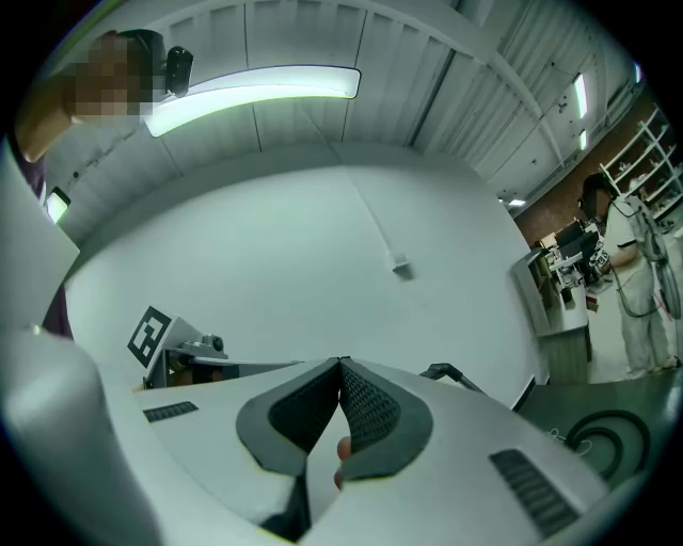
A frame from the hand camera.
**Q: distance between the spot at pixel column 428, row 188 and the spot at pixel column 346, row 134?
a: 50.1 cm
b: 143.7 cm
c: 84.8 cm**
c

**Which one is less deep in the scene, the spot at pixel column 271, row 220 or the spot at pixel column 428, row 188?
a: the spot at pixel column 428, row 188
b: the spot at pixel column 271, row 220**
b

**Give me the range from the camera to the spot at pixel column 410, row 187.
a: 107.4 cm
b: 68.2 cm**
a

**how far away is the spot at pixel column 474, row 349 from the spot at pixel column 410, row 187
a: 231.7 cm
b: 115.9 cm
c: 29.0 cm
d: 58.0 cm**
b

